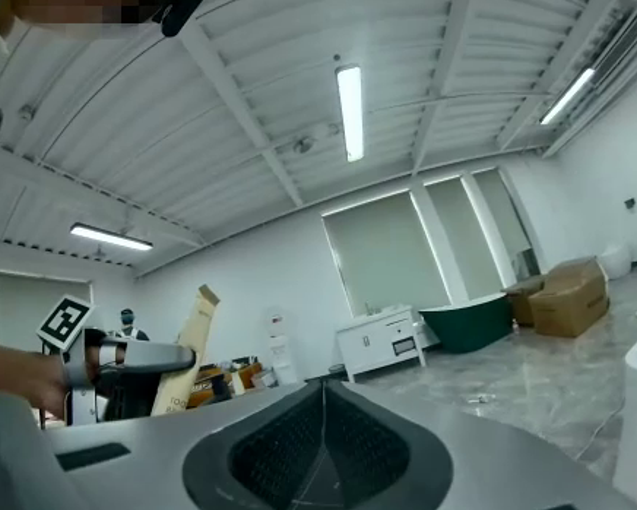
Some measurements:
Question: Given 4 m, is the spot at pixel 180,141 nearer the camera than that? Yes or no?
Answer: yes

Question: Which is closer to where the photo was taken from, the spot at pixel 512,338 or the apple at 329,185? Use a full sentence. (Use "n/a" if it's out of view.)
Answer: n/a

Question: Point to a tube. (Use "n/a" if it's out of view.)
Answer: 184,336

